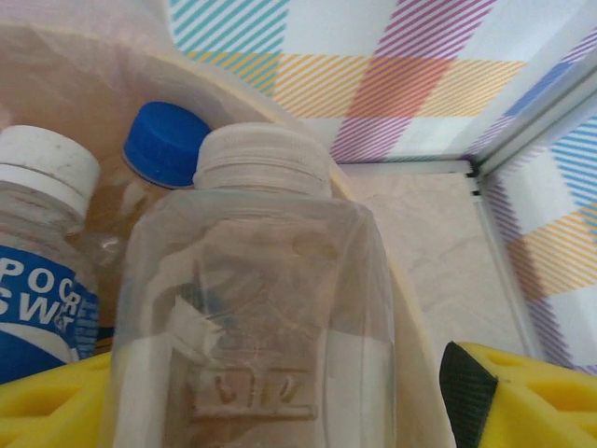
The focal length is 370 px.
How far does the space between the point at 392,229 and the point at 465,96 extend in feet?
0.575

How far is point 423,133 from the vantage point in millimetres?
475

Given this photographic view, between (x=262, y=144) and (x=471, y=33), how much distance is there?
0.330 m

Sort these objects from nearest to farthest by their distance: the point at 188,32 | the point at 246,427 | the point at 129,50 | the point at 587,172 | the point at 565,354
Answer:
1. the point at 246,427
2. the point at 129,50
3. the point at 188,32
4. the point at 587,172
5. the point at 565,354

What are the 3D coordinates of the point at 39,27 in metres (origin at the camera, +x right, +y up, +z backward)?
(-0.083, 0.064, -0.118)

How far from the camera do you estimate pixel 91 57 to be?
125 mm

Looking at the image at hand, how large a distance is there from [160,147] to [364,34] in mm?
255

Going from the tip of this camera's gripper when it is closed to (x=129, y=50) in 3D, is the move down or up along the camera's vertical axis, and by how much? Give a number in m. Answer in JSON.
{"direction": "up", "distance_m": 0.094}

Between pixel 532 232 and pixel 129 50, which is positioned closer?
pixel 129 50

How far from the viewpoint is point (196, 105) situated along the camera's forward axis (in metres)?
0.135

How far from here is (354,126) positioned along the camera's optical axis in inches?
17.16

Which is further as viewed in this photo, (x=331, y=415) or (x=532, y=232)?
(x=532, y=232)

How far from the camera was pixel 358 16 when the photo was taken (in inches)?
11.66

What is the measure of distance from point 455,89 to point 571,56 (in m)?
0.117

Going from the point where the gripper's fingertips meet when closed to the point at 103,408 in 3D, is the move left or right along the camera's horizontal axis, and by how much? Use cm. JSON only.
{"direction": "left", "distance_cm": 3.6}

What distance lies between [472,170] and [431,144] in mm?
105

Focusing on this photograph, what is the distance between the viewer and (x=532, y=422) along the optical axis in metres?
0.060

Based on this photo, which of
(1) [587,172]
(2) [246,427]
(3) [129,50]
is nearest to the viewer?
(2) [246,427]

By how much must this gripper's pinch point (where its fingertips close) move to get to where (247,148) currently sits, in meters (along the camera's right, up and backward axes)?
(-0.013, 0.055, -0.001)

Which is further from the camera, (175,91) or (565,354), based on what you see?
(565,354)

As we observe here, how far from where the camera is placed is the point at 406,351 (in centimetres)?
10.7

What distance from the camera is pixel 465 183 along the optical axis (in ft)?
1.699

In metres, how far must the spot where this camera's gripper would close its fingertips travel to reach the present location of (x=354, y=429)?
0.027

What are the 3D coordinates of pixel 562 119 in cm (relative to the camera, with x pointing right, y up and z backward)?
(31.8, 12.5, -43.0)

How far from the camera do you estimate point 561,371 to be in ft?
0.237

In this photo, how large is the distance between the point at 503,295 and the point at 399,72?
30.5 centimetres

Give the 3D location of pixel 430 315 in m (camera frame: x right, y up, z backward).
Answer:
(0.160, -0.107, -0.429)
